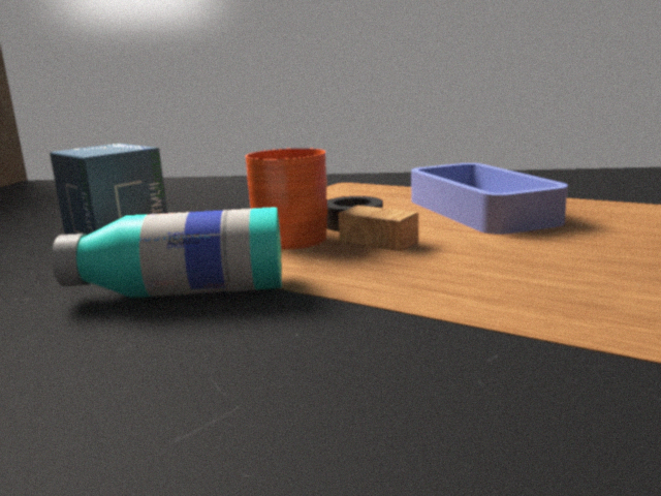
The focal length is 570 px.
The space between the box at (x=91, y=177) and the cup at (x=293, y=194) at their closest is 6.3 cm.
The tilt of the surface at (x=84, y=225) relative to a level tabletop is 90°.
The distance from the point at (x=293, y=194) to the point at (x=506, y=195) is 15.6 cm.
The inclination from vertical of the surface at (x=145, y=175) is 0°.
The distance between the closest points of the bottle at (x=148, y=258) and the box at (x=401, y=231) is 7.4 cm.
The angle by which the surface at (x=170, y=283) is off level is 63°.
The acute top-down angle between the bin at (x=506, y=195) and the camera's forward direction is 18°.
